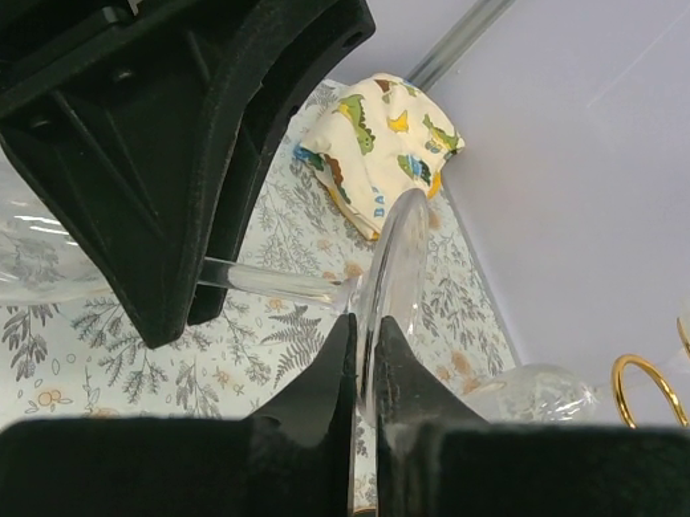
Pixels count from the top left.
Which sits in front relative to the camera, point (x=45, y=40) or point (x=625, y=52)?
point (x=45, y=40)
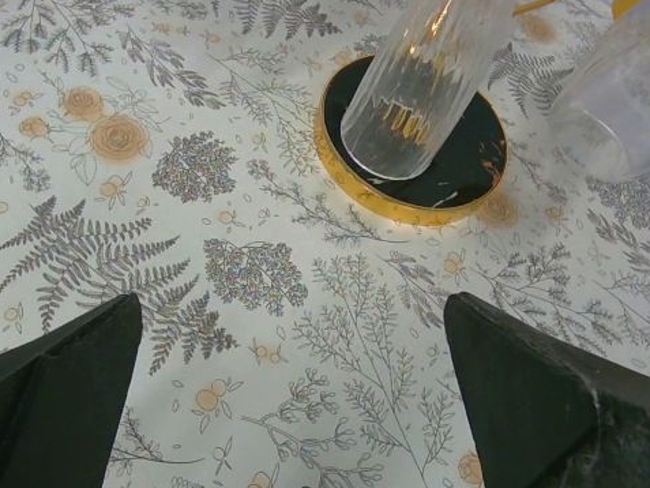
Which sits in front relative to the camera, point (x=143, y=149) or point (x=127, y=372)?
point (x=127, y=372)
